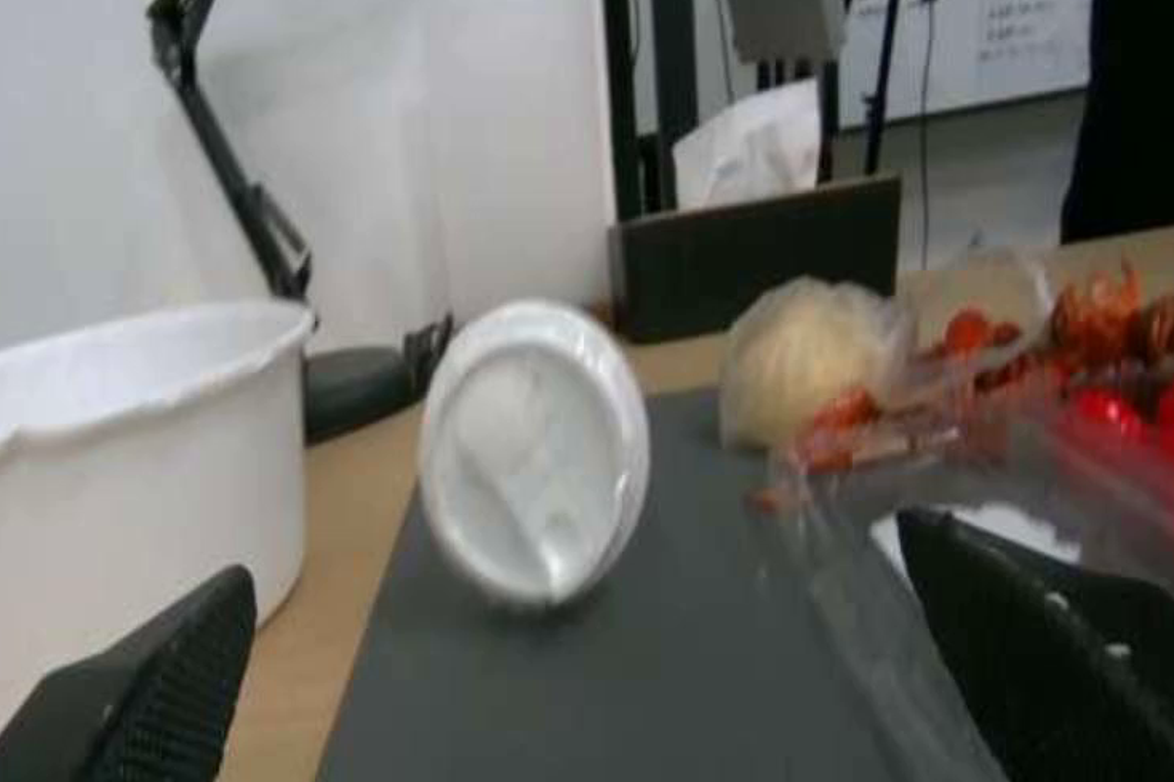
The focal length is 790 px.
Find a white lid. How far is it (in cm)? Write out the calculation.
Position in the image: (536, 442)
Endpoints: (421, 446), (647, 461)
Apparent span = √((647 − 421)² + (461 − 446)²) = 226 px
True span ≈ 8.5 cm
Depth = focal length × true span ÷ apparent span = 790 × 8.5 ÷ 226 = 29.7 cm
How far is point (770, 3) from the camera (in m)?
1.355
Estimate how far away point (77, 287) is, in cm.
77.4
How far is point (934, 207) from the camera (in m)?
2.424
